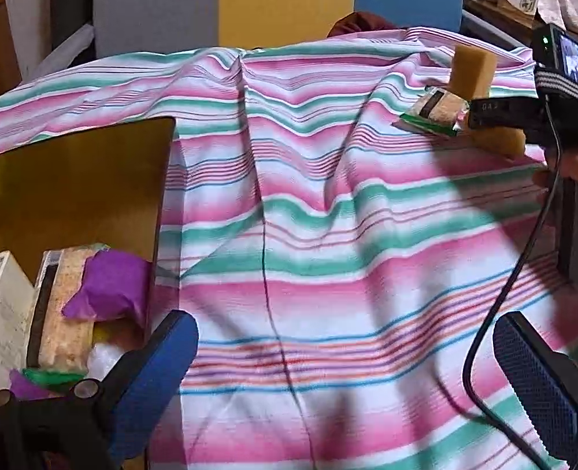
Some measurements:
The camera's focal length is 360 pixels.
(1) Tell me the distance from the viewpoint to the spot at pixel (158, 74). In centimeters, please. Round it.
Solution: Close to 43 cm.
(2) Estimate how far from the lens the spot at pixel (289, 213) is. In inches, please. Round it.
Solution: Around 10 in.
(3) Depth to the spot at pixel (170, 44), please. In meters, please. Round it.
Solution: The spot at pixel (170, 44) sits about 0.84 m away.
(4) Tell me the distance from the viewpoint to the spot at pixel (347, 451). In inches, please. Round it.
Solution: That's 6 in.
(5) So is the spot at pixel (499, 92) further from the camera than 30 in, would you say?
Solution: no
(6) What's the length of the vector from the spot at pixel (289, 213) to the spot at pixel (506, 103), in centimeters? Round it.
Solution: Around 20 cm, point to point.
